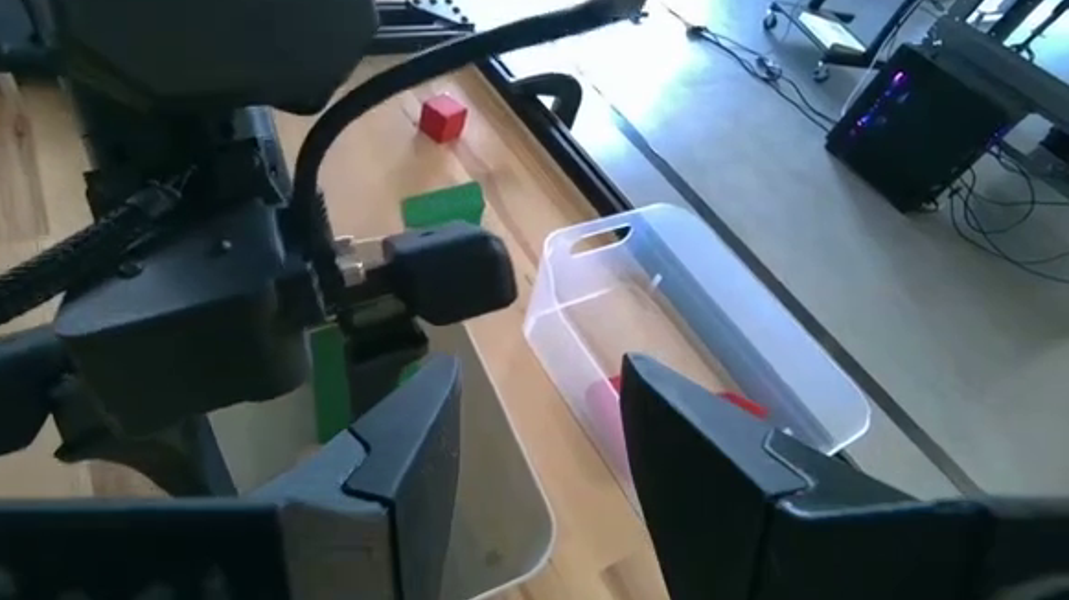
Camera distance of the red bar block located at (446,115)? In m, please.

0.533 meters.

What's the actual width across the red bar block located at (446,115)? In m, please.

0.040 meters.

